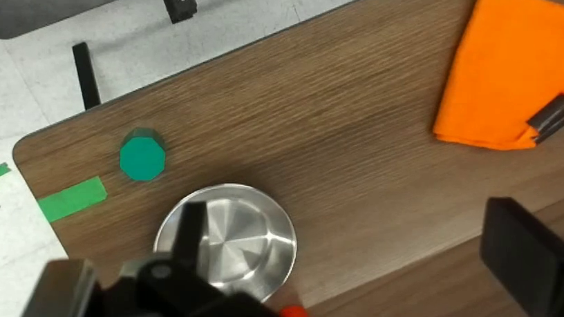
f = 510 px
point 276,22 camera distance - 115.2 cm
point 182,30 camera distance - 111.6 cm
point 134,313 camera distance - 10.8 cm
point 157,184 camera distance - 47.7 cm
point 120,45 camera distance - 109.9 cm
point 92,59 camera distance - 109.3 cm
